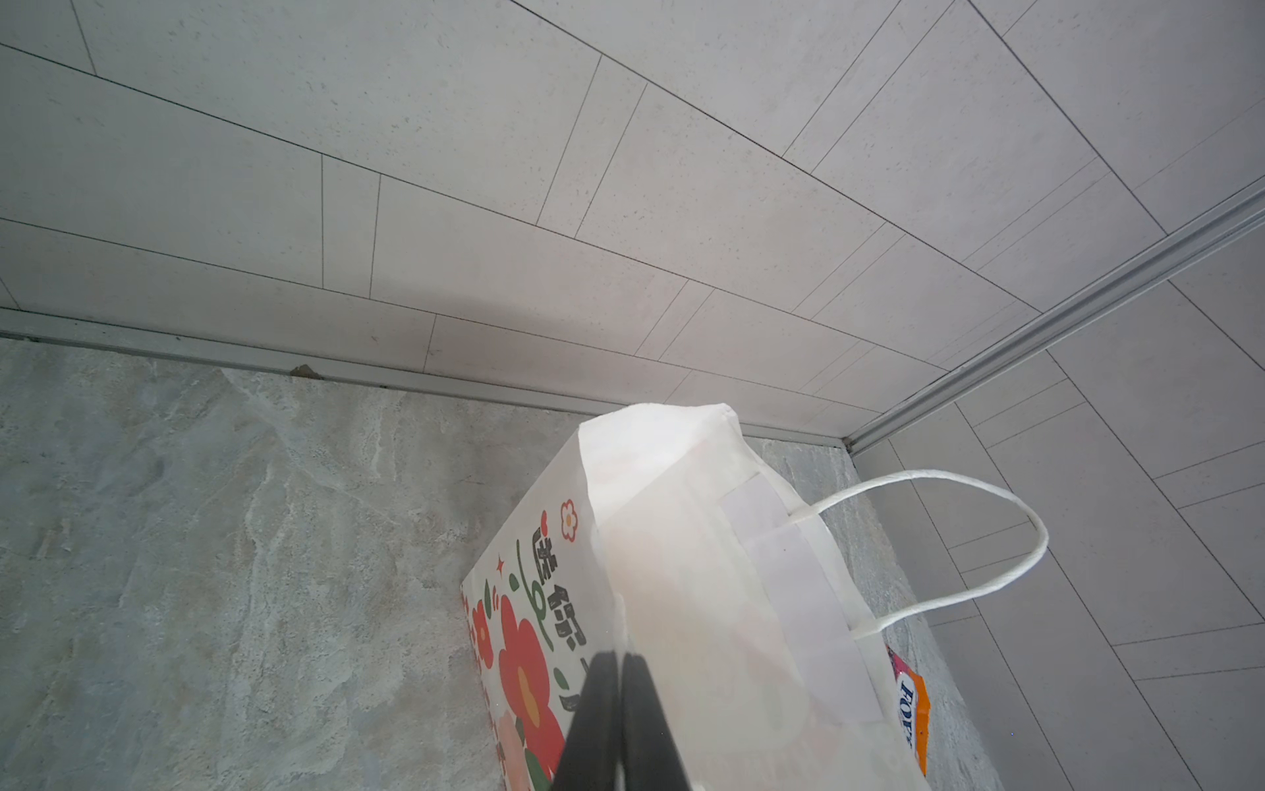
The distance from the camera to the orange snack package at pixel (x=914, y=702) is 56.7 centimetres.
